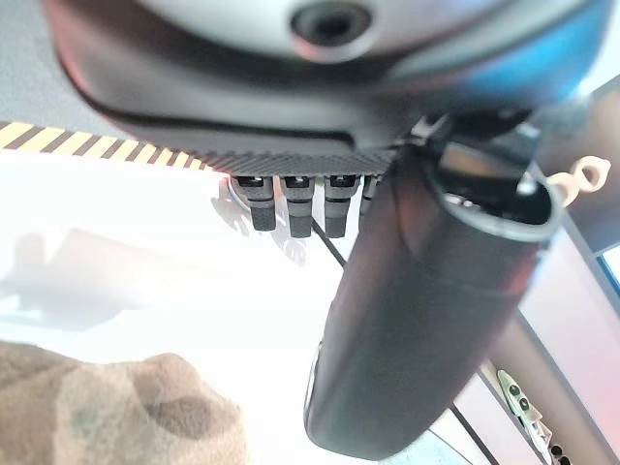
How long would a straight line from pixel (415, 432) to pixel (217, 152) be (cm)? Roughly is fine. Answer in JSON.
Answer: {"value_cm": 9}
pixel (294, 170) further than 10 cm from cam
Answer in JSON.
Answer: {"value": false}
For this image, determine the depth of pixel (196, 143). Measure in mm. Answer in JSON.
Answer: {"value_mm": 61}
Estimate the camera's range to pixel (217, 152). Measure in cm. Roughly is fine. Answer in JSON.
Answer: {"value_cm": 6}
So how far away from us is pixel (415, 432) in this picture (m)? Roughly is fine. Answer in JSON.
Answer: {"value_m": 0.08}
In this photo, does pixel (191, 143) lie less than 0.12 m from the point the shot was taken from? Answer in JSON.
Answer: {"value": true}
